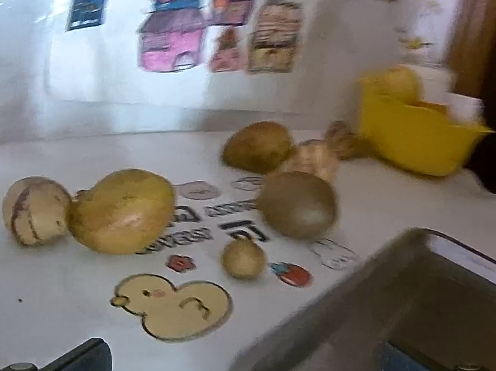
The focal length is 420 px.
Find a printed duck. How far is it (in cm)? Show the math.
Position in the image: (176, 304)
Edge pixels: (110, 302), (228, 316)
Size in pixels = √((228 − 110)² + (316 − 302)²) = 119 px
Physical size ≈ 7.1 cm
Depth = focal length × physical size / size in pixels = 420 × 7.1 / 119 = 25.1 cm
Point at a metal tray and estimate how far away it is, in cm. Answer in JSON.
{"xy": [357, 359], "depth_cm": 23.7}
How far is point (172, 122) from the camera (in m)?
0.47
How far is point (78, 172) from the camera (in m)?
0.35
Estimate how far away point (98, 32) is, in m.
0.36
